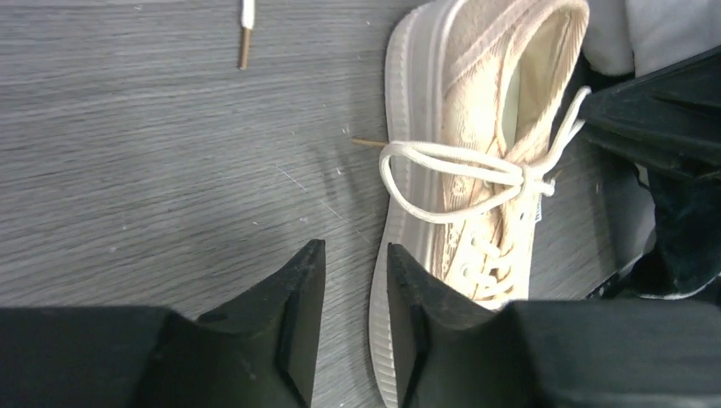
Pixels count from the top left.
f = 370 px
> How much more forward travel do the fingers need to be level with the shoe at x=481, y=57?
0.064 m
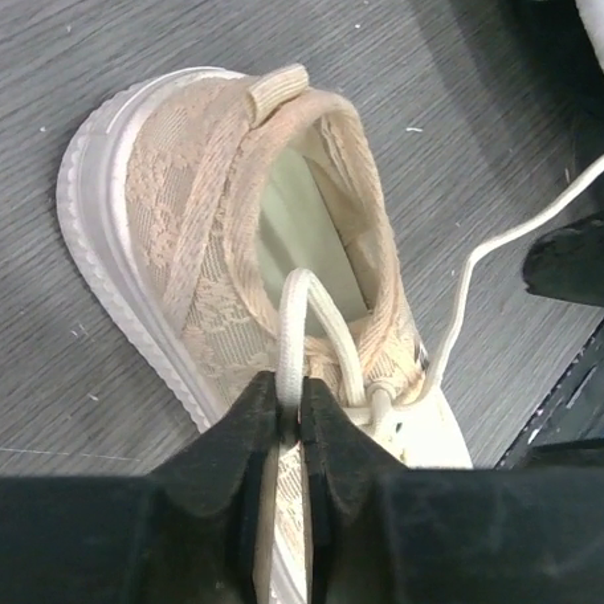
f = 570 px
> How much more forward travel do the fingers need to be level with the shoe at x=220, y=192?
0.019 m
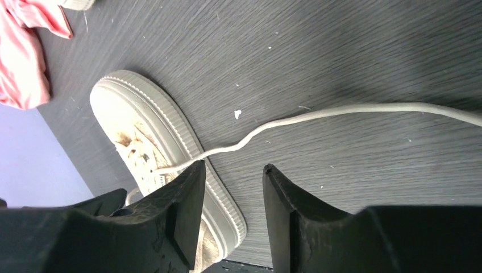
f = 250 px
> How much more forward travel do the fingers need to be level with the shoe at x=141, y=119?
0.092 m
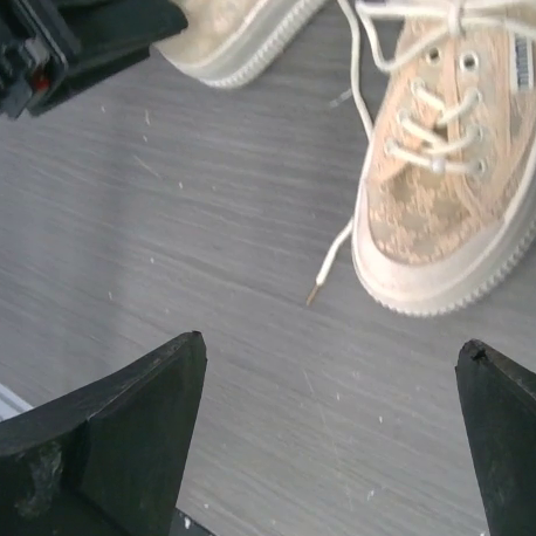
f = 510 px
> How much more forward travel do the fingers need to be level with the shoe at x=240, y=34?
0.247 m
